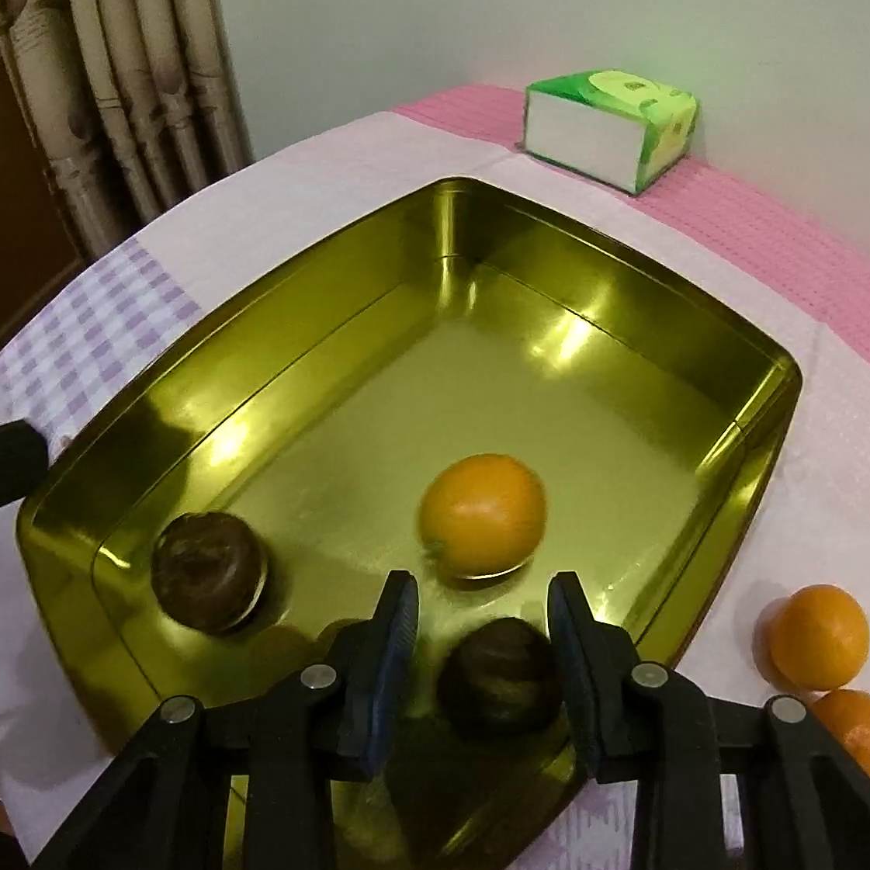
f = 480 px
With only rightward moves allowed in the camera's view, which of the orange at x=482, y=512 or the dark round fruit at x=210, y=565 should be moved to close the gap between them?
the dark round fruit

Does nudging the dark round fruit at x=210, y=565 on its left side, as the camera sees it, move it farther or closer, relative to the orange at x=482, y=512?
closer

